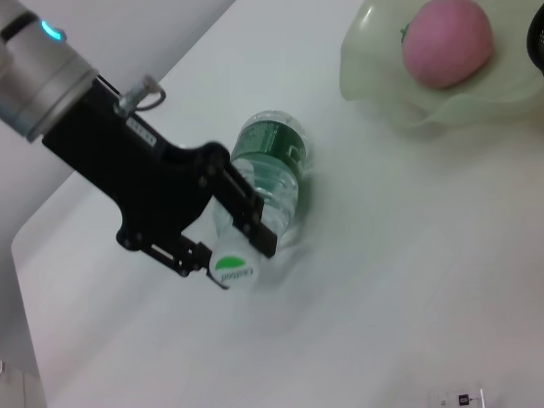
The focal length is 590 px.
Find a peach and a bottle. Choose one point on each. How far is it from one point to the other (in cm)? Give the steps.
Peach: pixel (447, 41), depth ~ 41.7 cm
Bottle: pixel (274, 168), depth ~ 43.3 cm
Offset across the image ~ 15.1 cm
Depth offset = 43.3 - 41.7 = 1.6 cm
Straight-line distance = sqrt(offset across the image**2 + depth offset**2) = sqrt(15.1**2 + 1.6**2) = 15.2 cm
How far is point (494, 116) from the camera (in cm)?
40.4
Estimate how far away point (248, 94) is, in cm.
65.4
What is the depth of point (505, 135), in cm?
39.7
